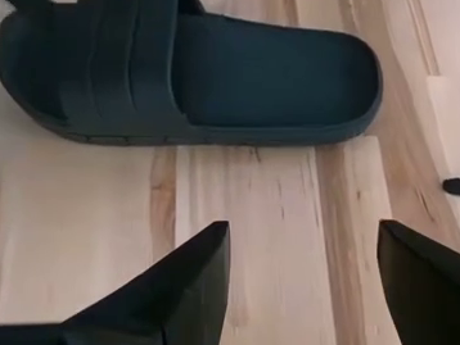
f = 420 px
How far off is the black slide @ (131, 69) from the hand's fingertips? Tell me briefly.
Answer: 0.152 m, roughly.
